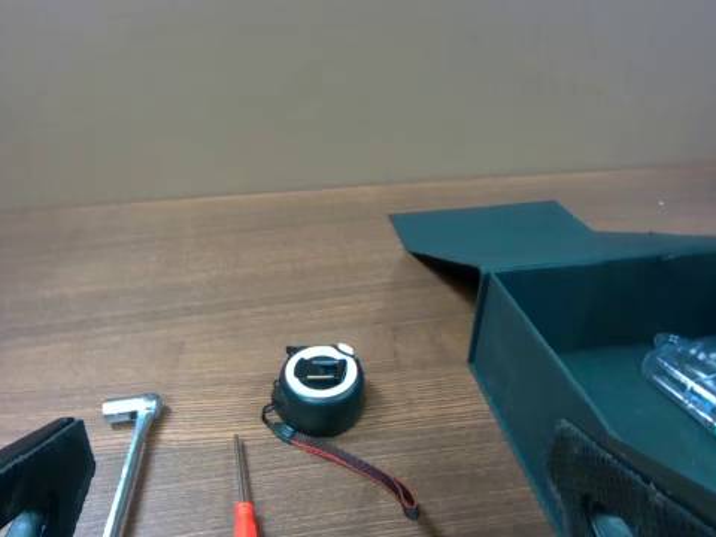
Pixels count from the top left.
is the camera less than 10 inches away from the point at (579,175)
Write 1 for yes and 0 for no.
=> 0
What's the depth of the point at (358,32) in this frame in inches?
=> 20.7 inches.
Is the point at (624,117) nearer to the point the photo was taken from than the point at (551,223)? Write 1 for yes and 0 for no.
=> 0
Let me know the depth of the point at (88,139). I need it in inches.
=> 21.4 inches.
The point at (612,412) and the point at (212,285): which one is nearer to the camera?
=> The point at (612,412).
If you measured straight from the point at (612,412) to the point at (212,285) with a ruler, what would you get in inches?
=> 12.8 inches.
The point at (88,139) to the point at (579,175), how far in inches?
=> 24.2 inches.
